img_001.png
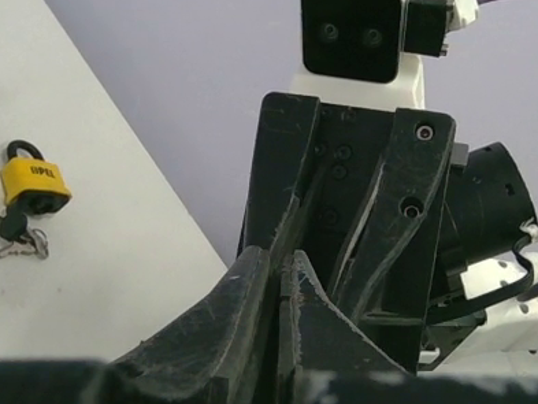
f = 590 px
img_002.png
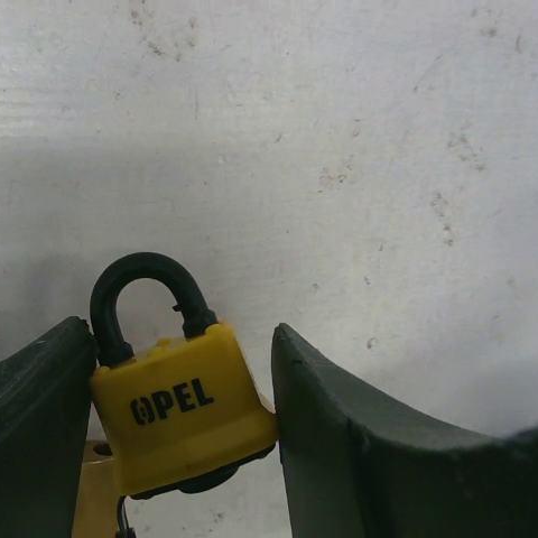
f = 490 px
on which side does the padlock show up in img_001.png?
left
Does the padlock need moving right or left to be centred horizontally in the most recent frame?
right
